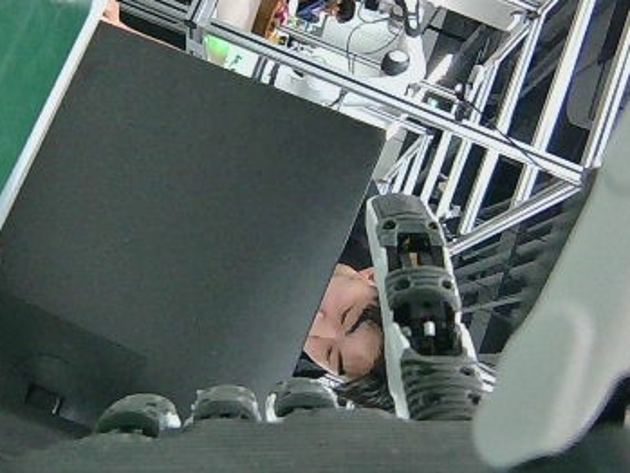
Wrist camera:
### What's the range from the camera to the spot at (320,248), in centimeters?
Roughly 58.3 cm from the viewpoint.

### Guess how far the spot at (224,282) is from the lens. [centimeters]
Around 59.0 cm.

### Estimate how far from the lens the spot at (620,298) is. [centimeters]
The depth is 7.4 cm.

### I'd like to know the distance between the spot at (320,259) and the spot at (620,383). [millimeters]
About 511 mm apart.

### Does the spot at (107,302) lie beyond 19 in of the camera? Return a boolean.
true

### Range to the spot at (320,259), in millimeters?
584 mm or so.

